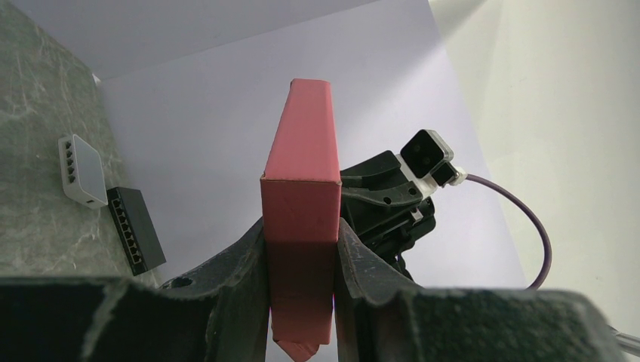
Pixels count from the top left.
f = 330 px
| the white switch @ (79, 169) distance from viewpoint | 0.477 m. |
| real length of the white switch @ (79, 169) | 0.114 m. |
